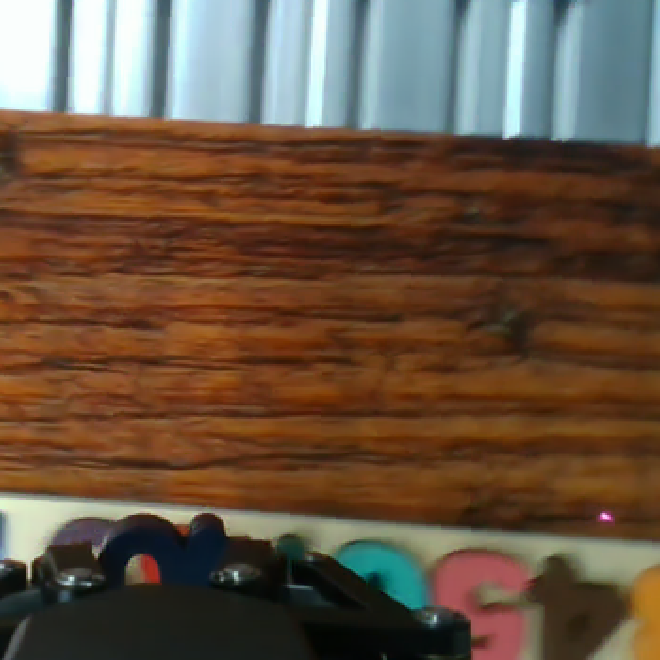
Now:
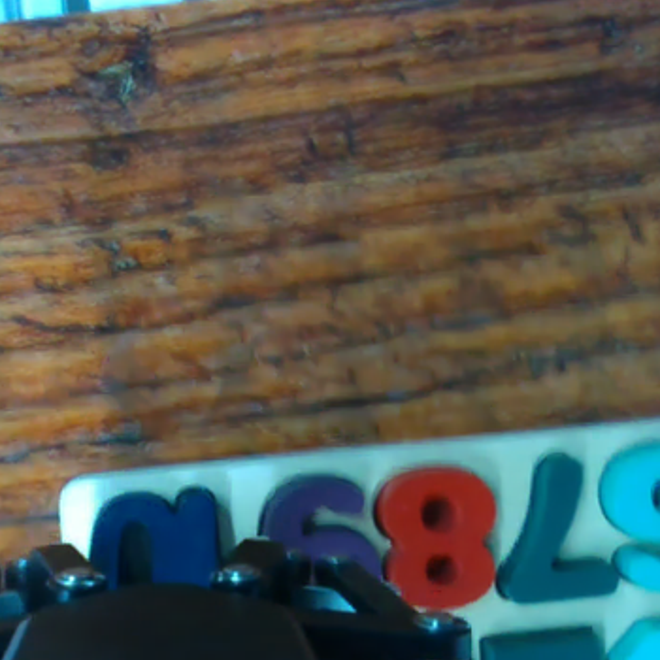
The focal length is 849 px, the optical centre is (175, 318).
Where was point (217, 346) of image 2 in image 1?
[38, 397]
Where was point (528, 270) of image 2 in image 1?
[297, 379]
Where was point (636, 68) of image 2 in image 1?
[407, 228]
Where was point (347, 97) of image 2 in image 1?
[169, 211]
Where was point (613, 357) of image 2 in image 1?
[359, 464]
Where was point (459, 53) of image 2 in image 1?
[263, 192]
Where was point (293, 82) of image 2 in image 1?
[127, 191]
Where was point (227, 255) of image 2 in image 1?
[56, 322]
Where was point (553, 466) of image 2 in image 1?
[281, 542]
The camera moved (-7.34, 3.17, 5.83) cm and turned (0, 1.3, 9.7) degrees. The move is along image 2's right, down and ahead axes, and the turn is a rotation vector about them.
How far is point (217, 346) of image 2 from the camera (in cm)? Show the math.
Same point in image 1: (38, 397)
Lens distortion: small
Corrected for the turn = (38, 397) rotated by (0, -1.3, -9.7) degrees = (34, 421)
Disparity in x = 34 − 217 = -183 px
Pixels from centre = 34 − 175 = -141 px
Depth = (focal length × move right − pixels from centre × move ahead) ÷ disparity = (849 × (-7.34) − (-141) × 5.83) ÷ (-183) = (-6231.66 − (-822.03)) ÷ (-183) = -5409.63 ÷ (-183) = 29.6 cm
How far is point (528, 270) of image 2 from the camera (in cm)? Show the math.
Same point in image 1: (297, 379)
Lens distortion: small
Corrected for the turn = (297, 379) rotated by (0, -1.3, -9.7) degrees = (286, 359)
Disparity in x = 286 − 528 = -242 px
Pixels from centre = 286 − 175 = 111 px
Depth = (focal length × move right − pixels from centre × move ahead) ÷ disparity = (849 × (-7.34) − 111 × 5.83) ÷ (-242) = (-6231.66 − 647.13) ÷ (-242) = -6878.79 ÷ (-242) = 28.4 cm
